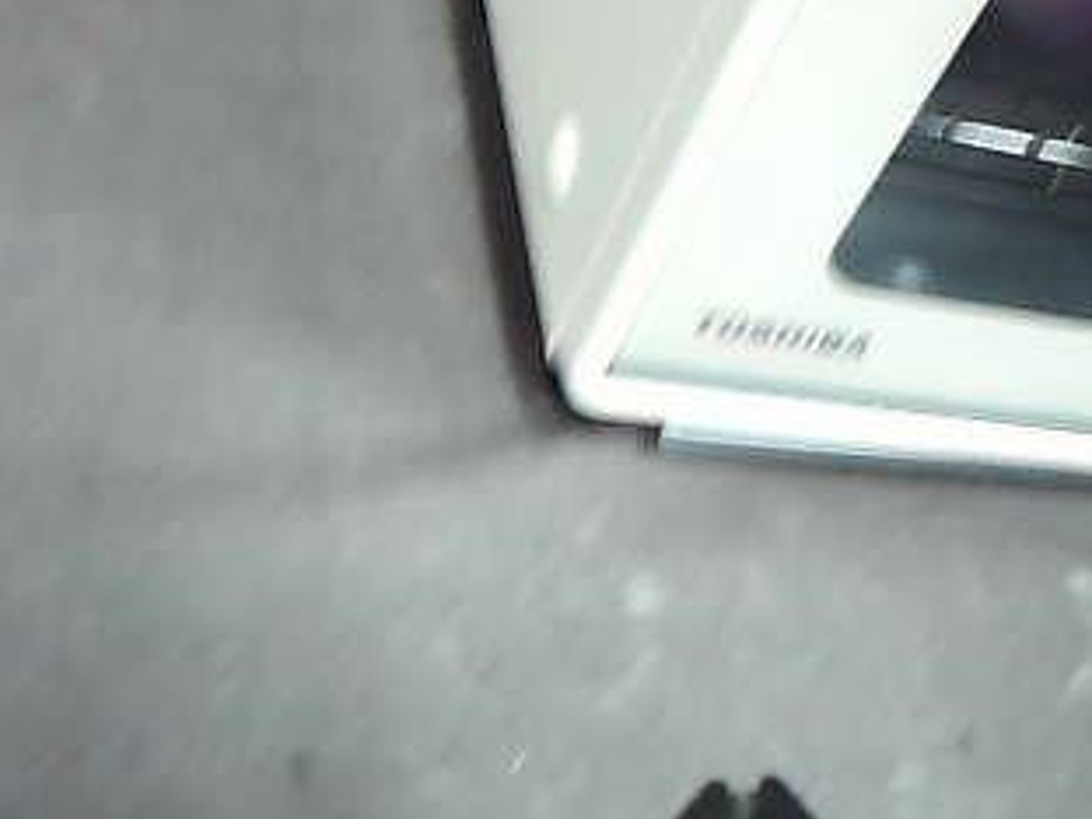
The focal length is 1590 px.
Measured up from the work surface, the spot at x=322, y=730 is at 0.0 inches.
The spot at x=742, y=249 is 3.1 inches above the work surface.
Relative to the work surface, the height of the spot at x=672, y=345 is 1.9 inches.
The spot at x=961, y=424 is 1.4 inches above the work surface.
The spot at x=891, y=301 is 2.7 inches above the work surface.
